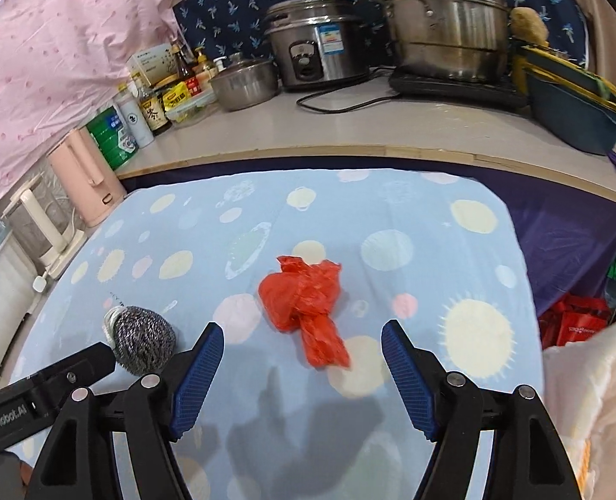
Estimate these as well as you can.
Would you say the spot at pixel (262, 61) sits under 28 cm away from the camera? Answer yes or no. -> no
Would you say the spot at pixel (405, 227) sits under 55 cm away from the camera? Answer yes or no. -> yes
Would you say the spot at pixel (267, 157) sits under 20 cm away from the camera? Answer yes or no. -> no
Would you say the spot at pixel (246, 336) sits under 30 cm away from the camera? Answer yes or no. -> yes
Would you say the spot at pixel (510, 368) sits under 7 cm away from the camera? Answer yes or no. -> no
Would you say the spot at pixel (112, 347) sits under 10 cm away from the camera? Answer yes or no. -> no
